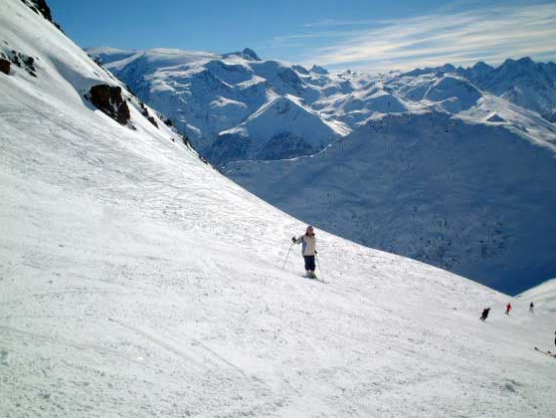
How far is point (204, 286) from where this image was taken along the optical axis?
10556 mm

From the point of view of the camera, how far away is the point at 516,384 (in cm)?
896

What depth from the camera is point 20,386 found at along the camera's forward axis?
5.21 m

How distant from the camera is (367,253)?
82.0ft

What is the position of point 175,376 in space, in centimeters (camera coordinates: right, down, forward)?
(-151, 248, 626)

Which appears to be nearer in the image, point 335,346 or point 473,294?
point 335,346

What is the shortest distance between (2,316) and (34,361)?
139 centimetres

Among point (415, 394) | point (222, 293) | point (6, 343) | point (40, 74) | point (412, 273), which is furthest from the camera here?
point (40, 74)

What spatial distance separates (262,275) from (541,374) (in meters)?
7.83

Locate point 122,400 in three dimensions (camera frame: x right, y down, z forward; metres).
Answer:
(-1.99, 2.46, 5.46)

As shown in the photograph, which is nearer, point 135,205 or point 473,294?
point 135,205

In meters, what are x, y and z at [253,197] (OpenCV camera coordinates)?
(-2.09, -0.96, 35.53)

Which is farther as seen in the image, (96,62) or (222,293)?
(96,62)

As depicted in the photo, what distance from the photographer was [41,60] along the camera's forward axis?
96.4 ft

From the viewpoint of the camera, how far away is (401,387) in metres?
7.58

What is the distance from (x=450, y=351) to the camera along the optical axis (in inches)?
404

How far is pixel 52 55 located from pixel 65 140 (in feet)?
44.4

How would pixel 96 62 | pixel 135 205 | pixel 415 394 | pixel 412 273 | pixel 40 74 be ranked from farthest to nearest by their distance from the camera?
1. pixel 96 62
2. pixel 40 74
3. pixel 412 273
4. pixel 135 205
5. pixel 415 394

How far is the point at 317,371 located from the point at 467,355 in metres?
4.96

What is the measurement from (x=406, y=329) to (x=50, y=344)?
8590 millimetres

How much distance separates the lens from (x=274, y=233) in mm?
22428

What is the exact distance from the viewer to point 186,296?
9.58 meters

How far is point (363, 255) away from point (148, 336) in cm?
1822
